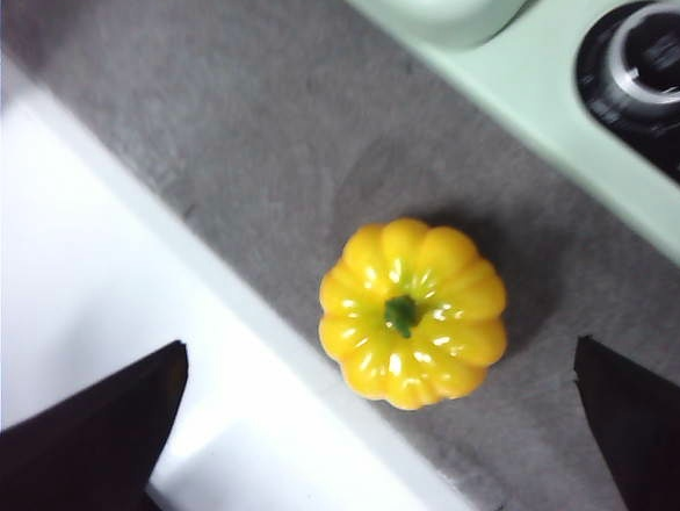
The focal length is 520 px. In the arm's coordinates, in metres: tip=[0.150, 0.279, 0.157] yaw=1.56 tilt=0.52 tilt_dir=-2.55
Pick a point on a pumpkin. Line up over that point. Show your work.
Pumpkin: pixel (412, 312)
Spot straight below the gripper: (448, 318)
Offset right in the picture ≈ -0.014 m
Offset up in the picture ≈ 0.002 m
Picture right, in the arm's axes = (cos(yaw), sin(yaw)) = (cos(1.56), sin(1.56)) = (0.011, 1.000)
Picture up, in the arm's axes = (-sin(yaw), cos(yaw)) = (-1.000, 0.011)
Move = offset right · picture right + offset up · picture up = -0.014 · (0.011, 1.000) + 0.002 · (-1.000, 0.011) = (-0.002, -0.014) m
Target = tip + move = (0.150, 0.279) + (-0.002, -0.014) = (0.148, 0.265) m
Distance to move = √((-0.002)² + (-0.014)²) = 0.014 m
Lined up before the move (within 0.02 m)? 0.014 < 0.02, so yes
